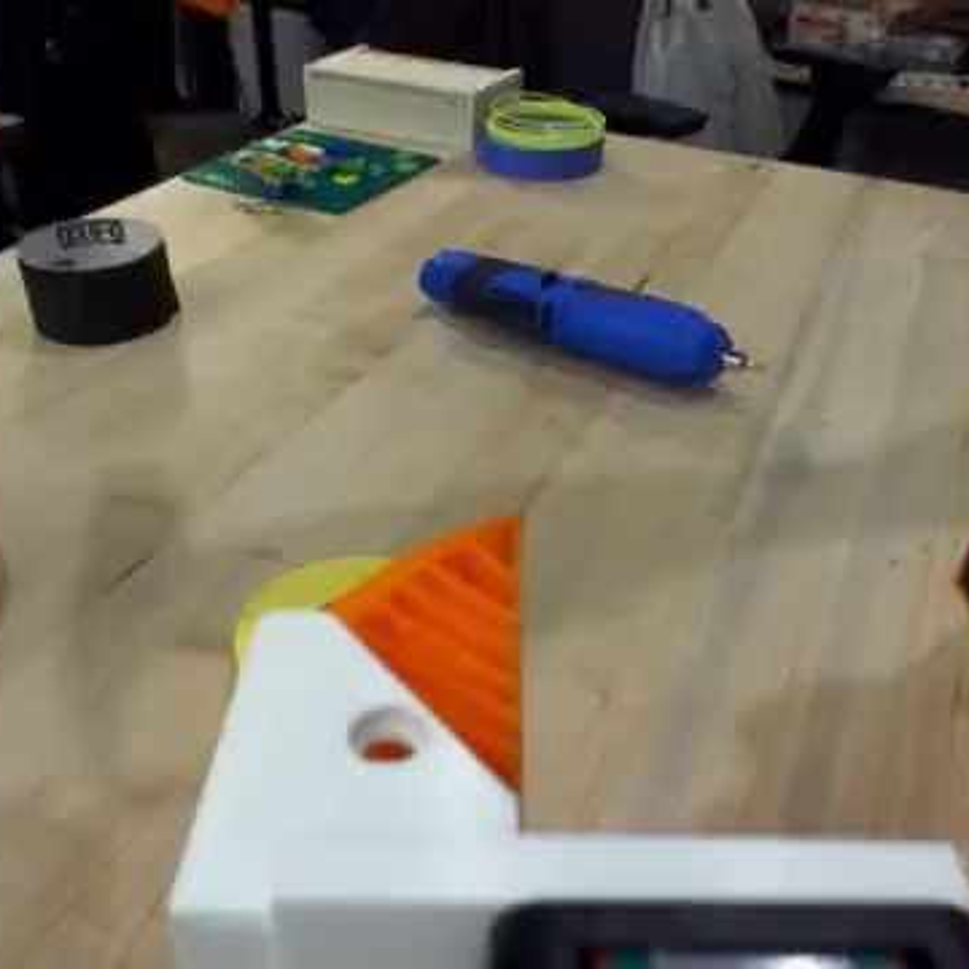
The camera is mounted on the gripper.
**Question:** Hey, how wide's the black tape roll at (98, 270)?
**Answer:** 8.3 cm

